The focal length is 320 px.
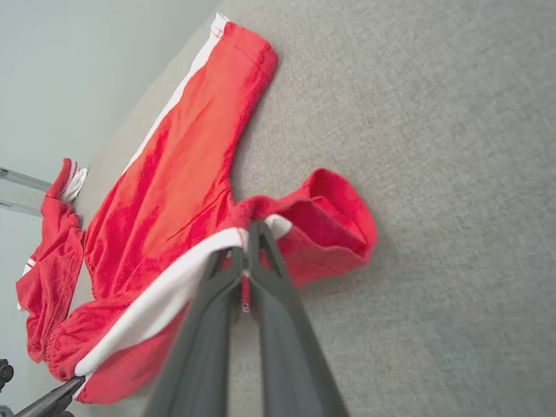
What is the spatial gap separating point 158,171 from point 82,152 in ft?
2.79

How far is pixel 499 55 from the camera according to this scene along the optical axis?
14.1 cm

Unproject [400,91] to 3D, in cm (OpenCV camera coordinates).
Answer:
(6.0, -5.8, 16.5)

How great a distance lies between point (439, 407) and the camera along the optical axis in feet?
0.44

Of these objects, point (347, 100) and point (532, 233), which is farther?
point (347, 100)

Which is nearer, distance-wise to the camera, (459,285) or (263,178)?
(459,285)

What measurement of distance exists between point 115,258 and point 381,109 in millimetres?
281

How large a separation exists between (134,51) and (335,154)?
2.372ft

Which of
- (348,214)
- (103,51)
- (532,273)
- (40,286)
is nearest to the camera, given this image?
(532,273)

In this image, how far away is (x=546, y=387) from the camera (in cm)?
11.6

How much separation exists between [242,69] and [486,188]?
0.583 feet

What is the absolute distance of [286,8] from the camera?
238mm

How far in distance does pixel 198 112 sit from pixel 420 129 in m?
0.18

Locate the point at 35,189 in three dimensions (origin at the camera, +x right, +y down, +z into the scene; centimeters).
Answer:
(-86.3, -6.7, 101.9)

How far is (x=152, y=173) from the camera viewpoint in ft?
1.00

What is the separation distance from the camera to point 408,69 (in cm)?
16.4

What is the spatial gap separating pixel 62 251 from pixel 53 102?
560 mm

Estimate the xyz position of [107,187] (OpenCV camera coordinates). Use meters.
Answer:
(-0.255, -0.031, 0.447)

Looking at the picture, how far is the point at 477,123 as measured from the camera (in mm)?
142

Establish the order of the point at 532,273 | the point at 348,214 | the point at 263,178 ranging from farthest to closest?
the point at 263,178 > the point at 348,214 > the point at 532,273

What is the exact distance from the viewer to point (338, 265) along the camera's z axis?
14.0 centimetres

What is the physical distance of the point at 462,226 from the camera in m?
0.14
